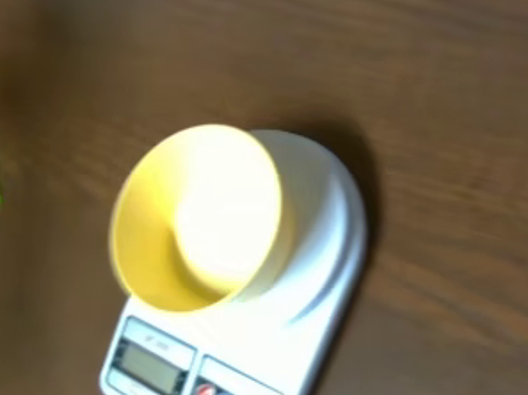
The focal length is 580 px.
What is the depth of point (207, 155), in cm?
36.9
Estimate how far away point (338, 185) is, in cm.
35.8
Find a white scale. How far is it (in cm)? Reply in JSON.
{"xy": [208, 370], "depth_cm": 38.3}
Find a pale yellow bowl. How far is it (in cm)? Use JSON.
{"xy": [200, 237], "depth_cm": 38.4}
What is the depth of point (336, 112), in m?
0.415
